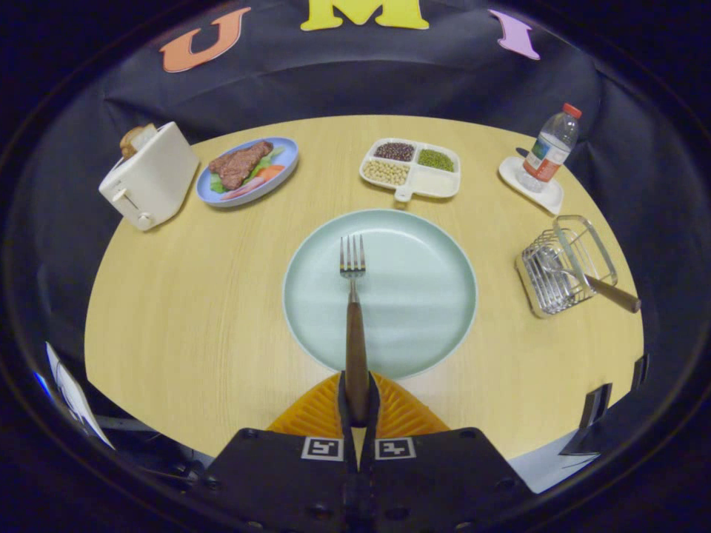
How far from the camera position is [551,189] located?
12.91 inches

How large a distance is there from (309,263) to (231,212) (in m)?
0.190

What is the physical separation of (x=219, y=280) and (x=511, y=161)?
1.890 ft

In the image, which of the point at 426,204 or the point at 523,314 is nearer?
the point at 523,314

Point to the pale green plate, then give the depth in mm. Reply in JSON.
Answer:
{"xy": [432, 243], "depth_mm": 274}

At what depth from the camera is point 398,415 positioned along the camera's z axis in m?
0.085

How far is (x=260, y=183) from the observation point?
32.4 cm

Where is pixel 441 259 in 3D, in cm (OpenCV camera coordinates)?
(10.0, -1.0, 26.7)

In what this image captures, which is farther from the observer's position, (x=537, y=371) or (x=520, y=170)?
(x=520, y=170)

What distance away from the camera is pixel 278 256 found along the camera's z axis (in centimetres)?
29.1

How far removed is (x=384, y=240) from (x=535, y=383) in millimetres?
276

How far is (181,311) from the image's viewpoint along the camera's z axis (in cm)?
25.7

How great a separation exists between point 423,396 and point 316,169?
40.7 cm

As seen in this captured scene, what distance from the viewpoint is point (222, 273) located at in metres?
0.283

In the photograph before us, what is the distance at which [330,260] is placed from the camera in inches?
10.81

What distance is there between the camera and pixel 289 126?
0.487m

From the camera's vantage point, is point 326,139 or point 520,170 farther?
point 326,139

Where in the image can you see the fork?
[354,310]

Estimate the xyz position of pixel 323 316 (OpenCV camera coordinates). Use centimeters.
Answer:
(-3.4, 6.0, 24.3)
